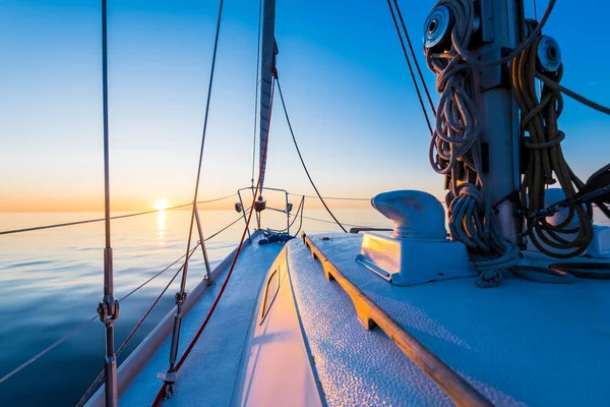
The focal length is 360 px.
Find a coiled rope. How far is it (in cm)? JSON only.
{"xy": [546, 161], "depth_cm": 109.8}
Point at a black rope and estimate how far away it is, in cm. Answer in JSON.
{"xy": [302, 161], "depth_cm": 401.2}
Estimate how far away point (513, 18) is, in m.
1.193
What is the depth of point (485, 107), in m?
1.186
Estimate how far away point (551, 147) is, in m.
1.092
